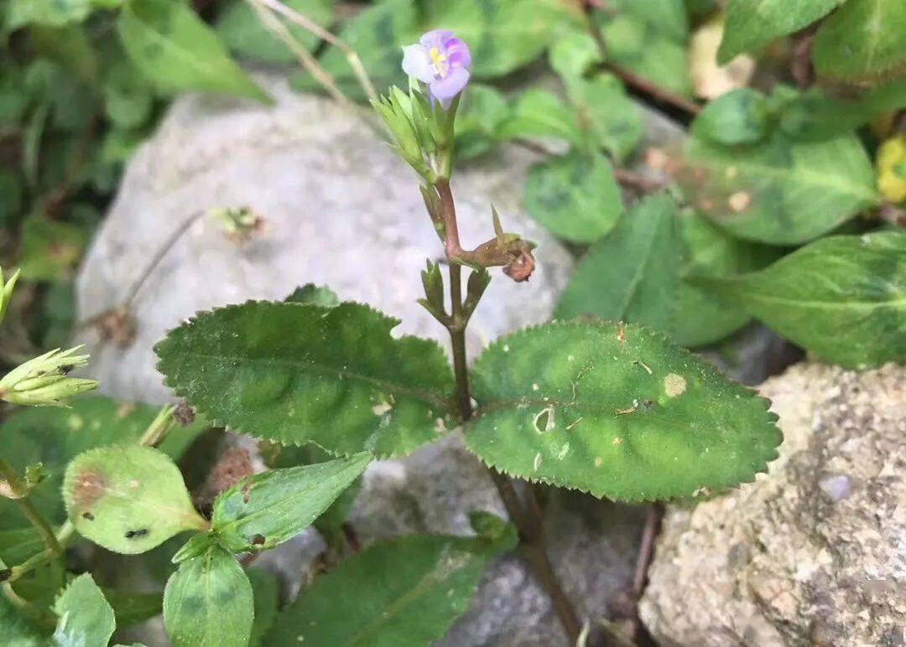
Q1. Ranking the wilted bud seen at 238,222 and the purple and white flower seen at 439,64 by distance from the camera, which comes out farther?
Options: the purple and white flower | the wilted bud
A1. the wilted bud

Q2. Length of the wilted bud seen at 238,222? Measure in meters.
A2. 0.011 metres.

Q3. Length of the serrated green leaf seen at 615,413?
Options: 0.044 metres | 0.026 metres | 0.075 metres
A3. 0.044 metres

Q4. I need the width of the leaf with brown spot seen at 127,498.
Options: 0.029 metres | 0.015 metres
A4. 0.015 metres

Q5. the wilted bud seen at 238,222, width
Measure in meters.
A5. 0.007 metres.

